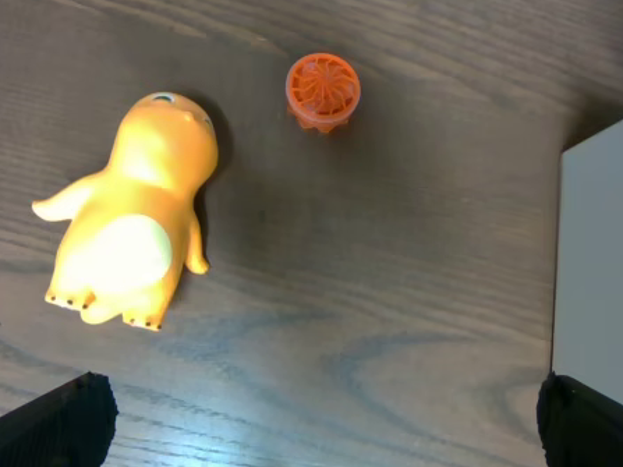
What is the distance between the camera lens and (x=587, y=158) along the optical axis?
1.019ft

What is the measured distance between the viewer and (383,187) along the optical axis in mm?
329

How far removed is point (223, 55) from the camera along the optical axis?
0.335m

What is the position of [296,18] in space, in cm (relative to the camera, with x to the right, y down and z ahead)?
(-1.2, -16.3, 34.6)

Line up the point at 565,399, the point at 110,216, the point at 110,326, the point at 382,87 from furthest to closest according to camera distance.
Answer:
the point at 382,87 > the point at 110,326 > the point at 110,216 > the point at 565,399

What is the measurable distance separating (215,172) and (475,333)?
21.6 centimetres

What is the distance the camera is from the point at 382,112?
339 millimetres

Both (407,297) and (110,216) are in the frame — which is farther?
(407,297)

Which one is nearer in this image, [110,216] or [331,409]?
[110,216]

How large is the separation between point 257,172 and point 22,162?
0.512ft

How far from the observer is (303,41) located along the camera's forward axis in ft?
1.126

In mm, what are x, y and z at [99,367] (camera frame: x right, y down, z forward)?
(-135, 85, 288)

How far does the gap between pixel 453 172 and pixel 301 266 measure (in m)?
0.135

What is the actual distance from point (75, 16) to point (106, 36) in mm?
27

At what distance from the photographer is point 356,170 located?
1.079 feet

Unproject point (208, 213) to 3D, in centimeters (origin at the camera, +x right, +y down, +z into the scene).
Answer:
(-7.1, -1.3, 31.2)

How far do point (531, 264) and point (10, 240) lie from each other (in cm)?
36.1

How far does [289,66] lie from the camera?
33.8 centimetres

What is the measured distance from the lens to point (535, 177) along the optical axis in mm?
343

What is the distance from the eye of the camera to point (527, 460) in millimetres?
305

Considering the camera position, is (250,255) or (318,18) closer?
(250,255)

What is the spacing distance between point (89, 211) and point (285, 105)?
0.155 metres

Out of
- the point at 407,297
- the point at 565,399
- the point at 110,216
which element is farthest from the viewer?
the point at 407,297
